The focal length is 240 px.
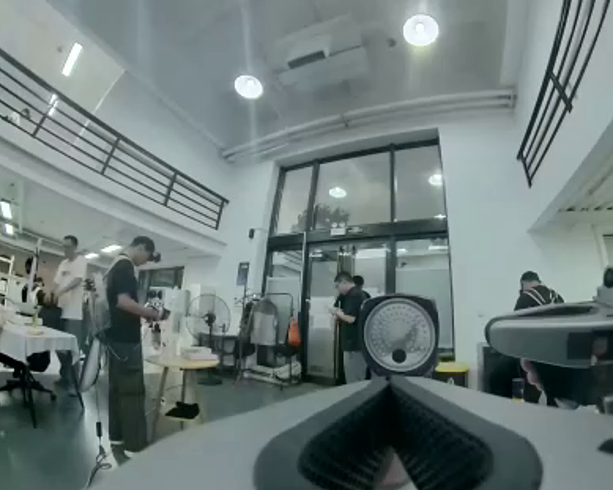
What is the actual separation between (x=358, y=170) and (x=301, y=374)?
399.9cm

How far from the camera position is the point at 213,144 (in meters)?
5.61

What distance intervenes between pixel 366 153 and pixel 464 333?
12.632ft

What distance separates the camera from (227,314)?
4711mm

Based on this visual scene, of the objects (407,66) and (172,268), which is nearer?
(407,66)

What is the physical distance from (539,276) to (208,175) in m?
6.53

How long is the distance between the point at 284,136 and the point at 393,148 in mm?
2286

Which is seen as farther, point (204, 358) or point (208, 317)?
point (208, 317)

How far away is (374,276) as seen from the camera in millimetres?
3810

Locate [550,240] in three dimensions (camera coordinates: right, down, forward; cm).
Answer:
(329.0, -11.3, 214.1)

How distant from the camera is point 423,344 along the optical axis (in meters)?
0.62

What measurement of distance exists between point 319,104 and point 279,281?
368.4 centimetres

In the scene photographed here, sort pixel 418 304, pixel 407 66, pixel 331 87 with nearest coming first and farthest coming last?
pixel 418 304 → pixel 407 66 → pixel 331 87

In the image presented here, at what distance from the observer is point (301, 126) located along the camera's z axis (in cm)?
465.6

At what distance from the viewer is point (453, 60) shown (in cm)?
286.7

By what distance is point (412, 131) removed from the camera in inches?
151.36

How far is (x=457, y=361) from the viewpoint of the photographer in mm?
2511

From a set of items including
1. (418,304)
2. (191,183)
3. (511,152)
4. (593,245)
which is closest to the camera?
(418,304)

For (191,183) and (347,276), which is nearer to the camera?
(347,276)

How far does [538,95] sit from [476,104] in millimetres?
1462

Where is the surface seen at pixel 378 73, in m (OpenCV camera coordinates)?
(1.080, -3.089, 3.601)

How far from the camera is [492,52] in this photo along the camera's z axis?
2.43m

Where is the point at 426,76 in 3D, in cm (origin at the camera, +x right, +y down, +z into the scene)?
(186.4, -302.8, 330.7)
